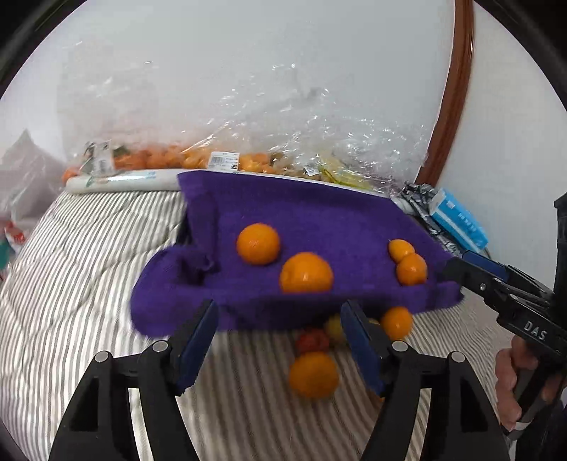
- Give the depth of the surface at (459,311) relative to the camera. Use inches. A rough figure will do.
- 9 inches
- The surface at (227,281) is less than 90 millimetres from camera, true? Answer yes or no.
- no
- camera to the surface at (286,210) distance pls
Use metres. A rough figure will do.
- 0.30 metres
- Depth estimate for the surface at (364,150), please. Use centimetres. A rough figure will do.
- 39 centimetres
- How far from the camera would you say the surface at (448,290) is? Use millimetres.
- 200 millimetres
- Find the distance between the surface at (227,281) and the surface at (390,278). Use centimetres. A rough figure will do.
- 18 centimetres
